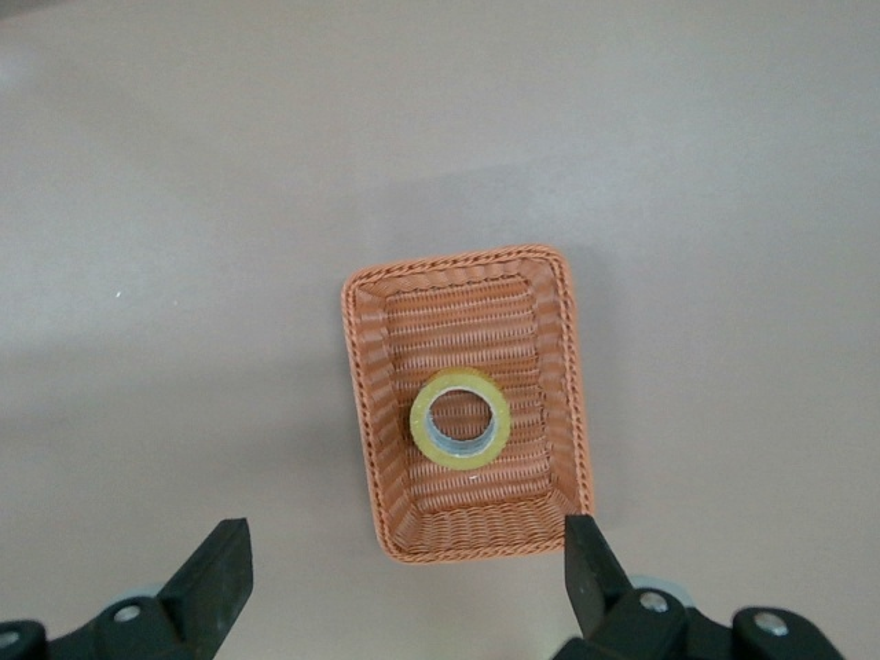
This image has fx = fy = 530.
Give three numbers, x, y, z, in cm: the position of the tape relative to the camera, with axes x forward, y left, z up.

(60.9, -1.9, -14.0)

